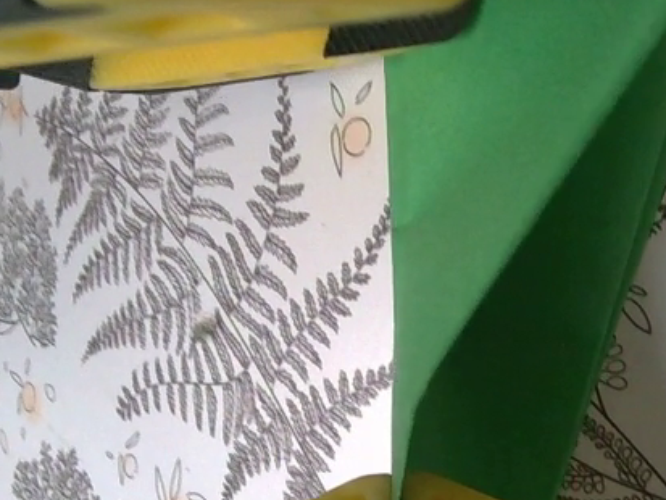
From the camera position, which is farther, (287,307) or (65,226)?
(65,226)

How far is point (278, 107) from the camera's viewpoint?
13.8 centimetres

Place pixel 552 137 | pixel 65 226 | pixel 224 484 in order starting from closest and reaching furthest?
pixel 552 137
pixel 224 484
pixel 65 226

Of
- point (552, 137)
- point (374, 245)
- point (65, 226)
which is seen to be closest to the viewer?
point (552, 137)

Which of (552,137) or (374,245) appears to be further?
(374,245)

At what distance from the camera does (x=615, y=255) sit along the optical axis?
0.087m

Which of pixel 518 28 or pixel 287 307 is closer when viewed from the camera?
pixel 518 28

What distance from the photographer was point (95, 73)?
0.105m

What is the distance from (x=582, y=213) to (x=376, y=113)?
4.7 centimetres

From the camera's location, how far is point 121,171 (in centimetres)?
17.7

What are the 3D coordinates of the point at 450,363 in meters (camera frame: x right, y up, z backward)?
(0.019, -0.018, -0.099)

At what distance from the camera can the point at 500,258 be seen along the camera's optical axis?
0.300 feet

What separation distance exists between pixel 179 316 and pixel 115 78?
68 mm

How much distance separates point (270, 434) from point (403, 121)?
7.0 cm

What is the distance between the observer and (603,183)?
3.44 inches

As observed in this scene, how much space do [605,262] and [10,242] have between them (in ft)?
0.643

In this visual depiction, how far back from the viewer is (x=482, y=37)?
3.78 inches

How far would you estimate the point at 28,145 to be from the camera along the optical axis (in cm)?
21.5

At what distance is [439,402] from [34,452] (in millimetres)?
152

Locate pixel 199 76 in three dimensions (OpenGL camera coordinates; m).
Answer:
(-0.021, 0.027, -0.102)

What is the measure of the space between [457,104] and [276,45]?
0.029m

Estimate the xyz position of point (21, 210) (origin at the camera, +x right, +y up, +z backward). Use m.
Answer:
(-0.101, 0.013, -0.215)

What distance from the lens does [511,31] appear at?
9.2 centimetres
